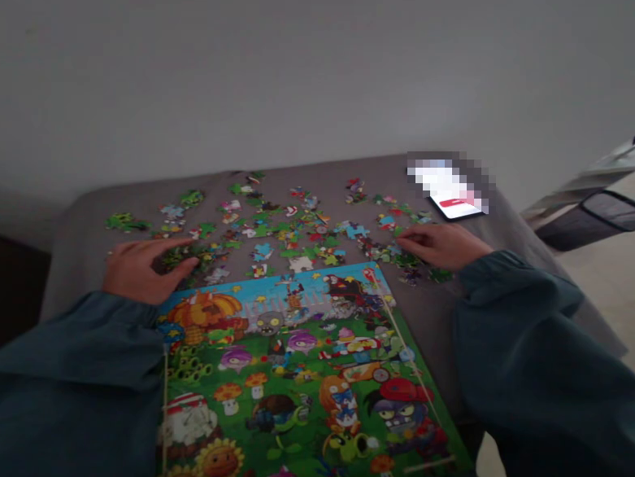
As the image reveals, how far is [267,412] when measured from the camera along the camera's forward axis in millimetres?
248

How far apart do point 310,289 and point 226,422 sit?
8.10 inches

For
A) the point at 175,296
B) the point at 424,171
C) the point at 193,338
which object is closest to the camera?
the point at 193,338

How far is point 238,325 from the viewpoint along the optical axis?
0.306 meters

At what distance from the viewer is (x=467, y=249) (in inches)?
11.90

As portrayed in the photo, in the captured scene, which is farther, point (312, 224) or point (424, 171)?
point (424, 171)

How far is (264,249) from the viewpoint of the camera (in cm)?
38.1

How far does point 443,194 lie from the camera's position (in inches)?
17.44

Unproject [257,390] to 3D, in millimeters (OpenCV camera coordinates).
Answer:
(-65, 218, 260)

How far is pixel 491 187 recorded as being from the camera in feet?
1.427

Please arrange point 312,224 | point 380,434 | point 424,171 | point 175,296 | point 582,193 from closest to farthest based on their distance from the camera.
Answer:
point 380,434
point 175,296
point 312,224
point 424,171
point 582,193

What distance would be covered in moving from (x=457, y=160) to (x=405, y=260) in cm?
34.2

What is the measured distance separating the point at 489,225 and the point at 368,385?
1.167 ft

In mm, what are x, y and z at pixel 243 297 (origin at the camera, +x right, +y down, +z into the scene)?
(-96, 103, 332)

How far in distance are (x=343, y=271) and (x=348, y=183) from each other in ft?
0.697

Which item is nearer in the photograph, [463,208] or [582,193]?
[463,208]

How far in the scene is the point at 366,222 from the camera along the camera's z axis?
41.4 centimetres

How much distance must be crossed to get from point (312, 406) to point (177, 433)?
5.37 inches

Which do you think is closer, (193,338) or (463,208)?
(193,338)

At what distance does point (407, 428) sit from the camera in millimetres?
240

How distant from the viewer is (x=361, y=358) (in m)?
0.286

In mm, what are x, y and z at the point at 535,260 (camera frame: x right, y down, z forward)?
(315, 44, 372)

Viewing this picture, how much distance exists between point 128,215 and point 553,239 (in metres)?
1.602
